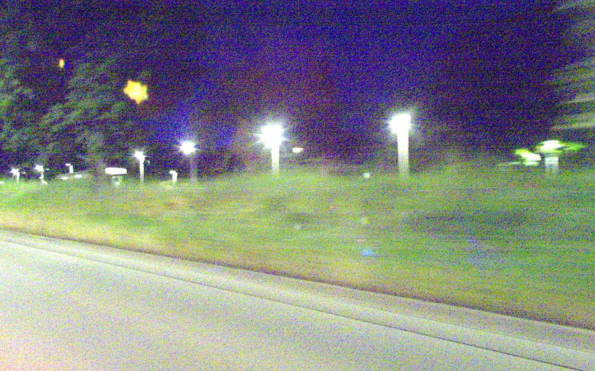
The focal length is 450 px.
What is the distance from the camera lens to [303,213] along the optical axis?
9.02 m

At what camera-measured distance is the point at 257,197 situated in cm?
1046

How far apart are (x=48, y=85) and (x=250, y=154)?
73.4 feet

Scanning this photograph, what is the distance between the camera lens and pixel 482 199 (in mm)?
7156

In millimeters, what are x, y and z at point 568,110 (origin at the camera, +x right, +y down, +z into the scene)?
(14117, -3834, 23101)

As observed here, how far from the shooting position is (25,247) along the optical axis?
12228 mm

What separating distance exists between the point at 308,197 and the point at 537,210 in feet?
14.9

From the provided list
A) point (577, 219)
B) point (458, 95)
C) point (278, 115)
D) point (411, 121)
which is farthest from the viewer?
point (278, 115)

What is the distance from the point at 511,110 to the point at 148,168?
3996cm

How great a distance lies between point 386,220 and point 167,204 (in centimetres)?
789

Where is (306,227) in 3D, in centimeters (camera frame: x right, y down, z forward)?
(18, 77, 861)

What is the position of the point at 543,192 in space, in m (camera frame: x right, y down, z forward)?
(3.74, 0.10, 6.74)

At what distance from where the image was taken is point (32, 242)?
1335 cm

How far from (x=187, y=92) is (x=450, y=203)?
1148cm

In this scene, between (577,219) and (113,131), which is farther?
(113,131)

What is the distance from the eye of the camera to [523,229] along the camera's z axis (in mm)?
5957

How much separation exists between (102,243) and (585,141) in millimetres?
24291

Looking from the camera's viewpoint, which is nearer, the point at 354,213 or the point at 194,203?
the point at 354,213

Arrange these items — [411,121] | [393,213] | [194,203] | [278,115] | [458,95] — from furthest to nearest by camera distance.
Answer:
[278,115] > [411,121] > [458,95] > [194,203] > [393,213]

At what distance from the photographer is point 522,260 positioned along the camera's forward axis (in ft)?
18.9

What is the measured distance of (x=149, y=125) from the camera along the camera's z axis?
17.3 metres

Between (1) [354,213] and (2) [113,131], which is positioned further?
(2) [113,131]

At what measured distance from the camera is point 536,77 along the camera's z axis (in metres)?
22.7
